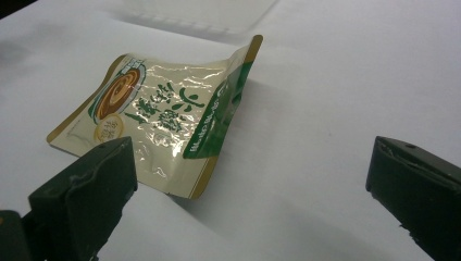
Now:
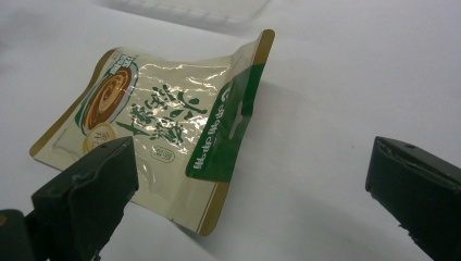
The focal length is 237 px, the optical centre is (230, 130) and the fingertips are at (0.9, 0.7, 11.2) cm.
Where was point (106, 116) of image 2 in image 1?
[115, 108]
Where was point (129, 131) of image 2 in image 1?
[135, 120]
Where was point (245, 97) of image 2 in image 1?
[235, 89]
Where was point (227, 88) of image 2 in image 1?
[223, 85]
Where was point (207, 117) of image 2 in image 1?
[204, 110]
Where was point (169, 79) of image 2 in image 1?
[172, 78]
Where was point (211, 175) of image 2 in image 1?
[204, 154]
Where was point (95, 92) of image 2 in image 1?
[107, 89]
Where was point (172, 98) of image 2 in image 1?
[174, 94]
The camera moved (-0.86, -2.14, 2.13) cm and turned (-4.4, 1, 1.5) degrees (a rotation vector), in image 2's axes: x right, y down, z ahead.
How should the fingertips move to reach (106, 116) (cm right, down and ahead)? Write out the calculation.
Match in image 1: (115, 108)
Lens distortion: small
Without the rotation = (115, 108) rotated by (4.4, -1, -1.5) degrees = (108, 92)
Shift in y = 92 − 116 = -24 px
Pixels from centre = 92 − 130 = -38 px
Depth = (focal length × move down − pixels from centre × move ahead) ÷ shift = (237 × (-2.14) − (-38) × 2.13) ÷ (-24) = (-507.18 − (-80.94)) ÷ (-24) = -426.24 ÷ (-24) = 17.8 cm
Right of the camera = (x − centre x) × depth ÷ focal length = (106 − 230) × 17.8 ÷ 237 = -9.3 cm
Down from the camera = (y − centre y) × depth ÷ focal length = (116 − 130) × 17.8 ÷ 237 = -1.1 cm
Offset = (right, down, depth) − fingertips = (-9.3, -1.1, 17.8) − (0.9, 0.7, 11.2) = (-10.2, -1.8, 6.6) cm
Would closing now pinch that exact spot? no
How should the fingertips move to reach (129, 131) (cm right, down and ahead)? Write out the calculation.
Match in image 1: (135, 120)
Lens distortion: small
Without the rotation = (135, 120) rotated by (4.4, -1, -1.5) degrees = (129, 104)
Shift in y = 104 − 131 = -27 px
Pixels from centre = 104 − 130 = -26 px
Depth = (focal length × move down − pixels from centre × move ahead) ÷ shift = (237 × (-2.14) − (-26) × 2.13) ÷ (-27) = (-507.18 − (-55.38)) ÷ (-27) = -451.8 ÷ (-27) = 16.7 cm
Right of the camera = (x − centre x) × depth ÷ focal length = (129 − 230) × 16.7 ÷ 237 = -7.1 cm
Down from the camera = (y − centre y) × depth ÷ focal length = (131 − 130) × 16.7 ÷ 237 = 0.1 cm
Offset = (right, down, depth) − fingertips = (-7.1, 0.1, 16.7) − (0.9, 0.7, 11.2) = (-8.0, -0.6, 5.5) cm
Would closing now pinch that exact spot? no
